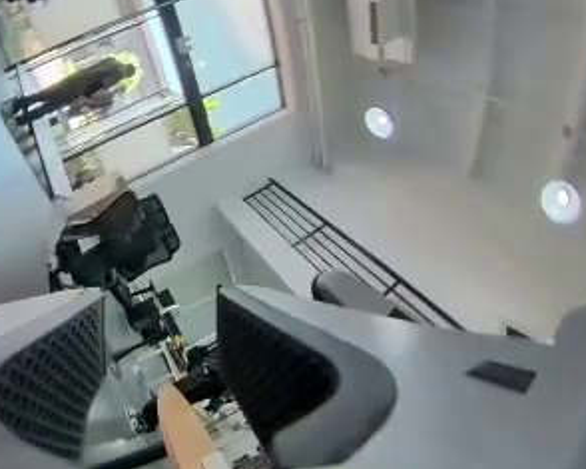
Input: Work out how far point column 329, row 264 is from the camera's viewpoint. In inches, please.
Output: 209.5 in
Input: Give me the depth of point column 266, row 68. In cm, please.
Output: 533.7 cm
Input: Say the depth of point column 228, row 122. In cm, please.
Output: 546.5 cm
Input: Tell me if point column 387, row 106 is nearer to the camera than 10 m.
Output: yes
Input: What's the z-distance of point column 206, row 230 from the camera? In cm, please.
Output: 630.7 cm
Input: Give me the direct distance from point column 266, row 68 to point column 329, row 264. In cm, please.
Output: 372.7 cm
